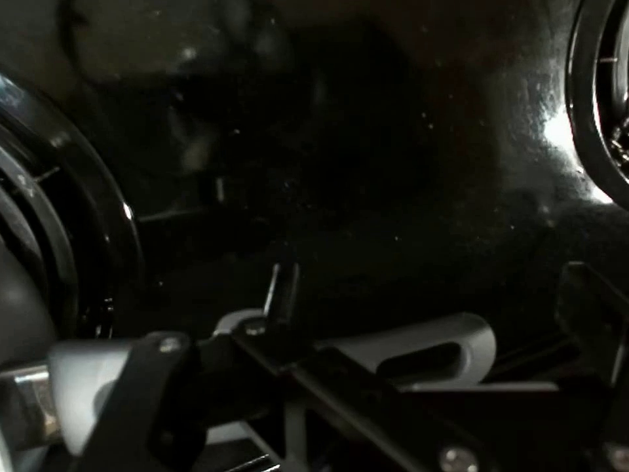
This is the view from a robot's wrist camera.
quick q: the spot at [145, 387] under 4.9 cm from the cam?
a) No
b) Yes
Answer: a) No
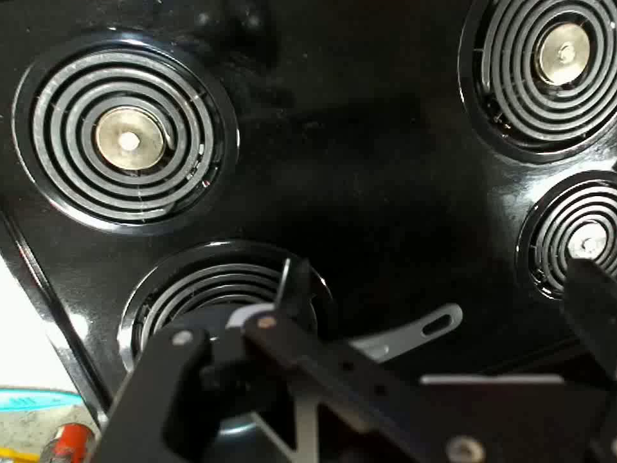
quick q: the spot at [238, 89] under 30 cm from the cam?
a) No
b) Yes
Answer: a) No
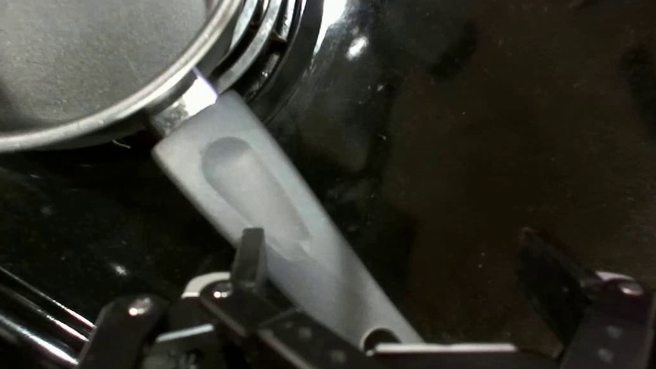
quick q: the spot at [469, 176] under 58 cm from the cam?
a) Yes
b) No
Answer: a) Yes
